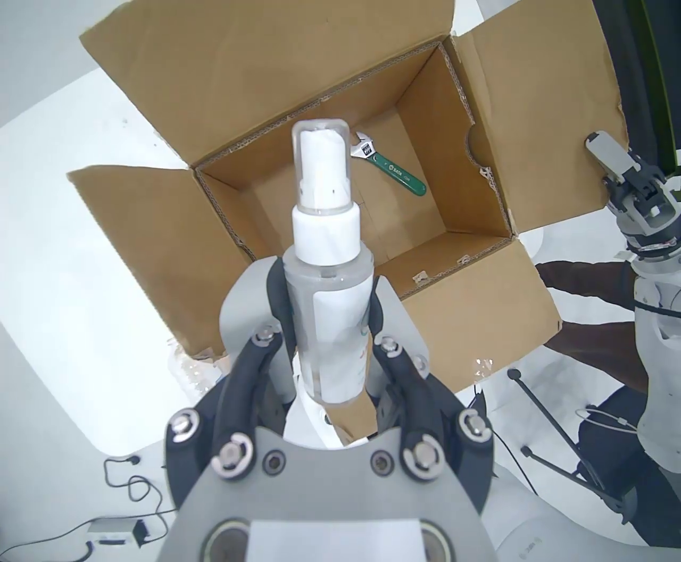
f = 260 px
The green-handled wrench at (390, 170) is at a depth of 41.5 cm.
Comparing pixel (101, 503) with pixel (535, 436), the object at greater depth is pixel (535, 436).
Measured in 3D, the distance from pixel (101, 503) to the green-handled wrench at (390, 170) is 192.3 cm.
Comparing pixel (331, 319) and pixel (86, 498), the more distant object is pixel (86, 498).
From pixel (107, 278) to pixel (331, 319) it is 47.8 cm.
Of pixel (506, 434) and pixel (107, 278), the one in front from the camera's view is pixel (107, 278).
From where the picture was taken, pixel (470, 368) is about 29.0 cm away.
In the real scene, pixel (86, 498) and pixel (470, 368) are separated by 187.0 cm, point to point.
